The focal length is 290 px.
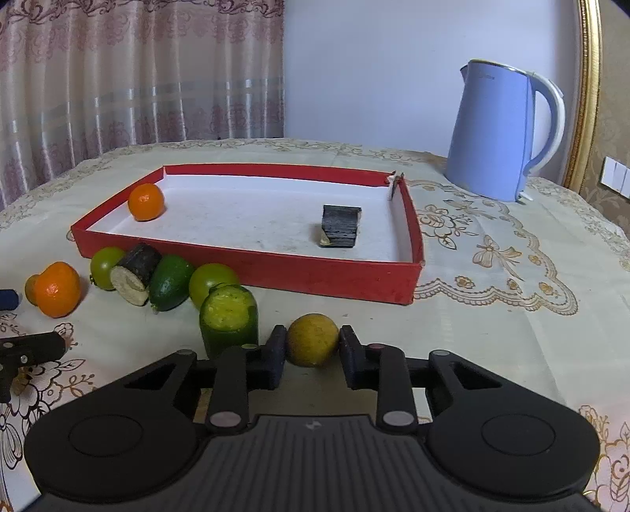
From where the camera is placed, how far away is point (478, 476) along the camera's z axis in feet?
0.12

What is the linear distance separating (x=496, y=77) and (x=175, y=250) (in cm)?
48.6

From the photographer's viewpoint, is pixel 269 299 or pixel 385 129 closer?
pixel 269 299

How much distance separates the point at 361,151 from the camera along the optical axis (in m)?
0.58

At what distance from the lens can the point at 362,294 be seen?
198 mm

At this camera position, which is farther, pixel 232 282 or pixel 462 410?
pixel 232 282

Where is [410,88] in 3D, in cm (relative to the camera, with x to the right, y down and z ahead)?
(36.3, -64.6, 91.6)

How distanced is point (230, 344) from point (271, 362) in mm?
54

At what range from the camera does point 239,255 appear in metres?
0.19

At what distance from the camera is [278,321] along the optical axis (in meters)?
0.18

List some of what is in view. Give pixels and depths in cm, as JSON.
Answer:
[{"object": "small yellow fruit", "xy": [312, 340], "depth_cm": 12.9}, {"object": "tray", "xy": [251, 271], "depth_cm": 19.9}, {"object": "blue kettle", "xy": [501, 129], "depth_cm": 35.9}]

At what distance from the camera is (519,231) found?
31.1cm

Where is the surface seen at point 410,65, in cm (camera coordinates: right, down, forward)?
(35.7, -72.2, 86.9)

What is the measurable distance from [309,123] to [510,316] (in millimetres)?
1247

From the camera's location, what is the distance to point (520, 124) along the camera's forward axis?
341 mm

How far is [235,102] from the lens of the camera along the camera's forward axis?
1.12 metres

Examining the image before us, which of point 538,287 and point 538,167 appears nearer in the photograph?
point 538,287
